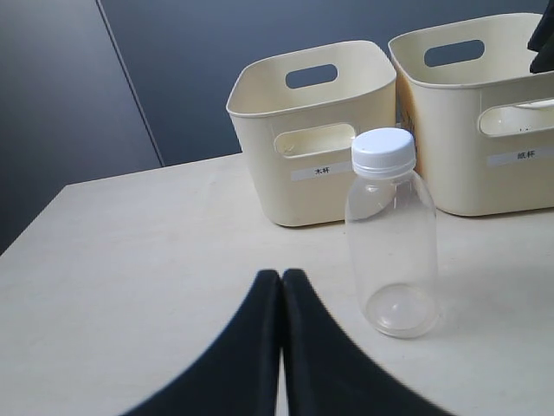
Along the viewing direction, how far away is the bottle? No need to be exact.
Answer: ~12 inches
